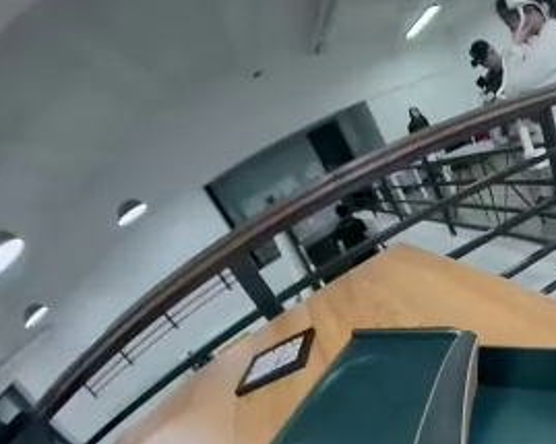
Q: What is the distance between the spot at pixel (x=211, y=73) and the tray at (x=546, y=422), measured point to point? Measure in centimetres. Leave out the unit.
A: 679.5
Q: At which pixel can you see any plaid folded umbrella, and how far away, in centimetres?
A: plaid folded umbrella not found
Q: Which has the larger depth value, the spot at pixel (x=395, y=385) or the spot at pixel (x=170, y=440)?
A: spot at pixel (x=170, y=440)
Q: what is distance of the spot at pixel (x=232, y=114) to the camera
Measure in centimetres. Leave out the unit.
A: 648.5
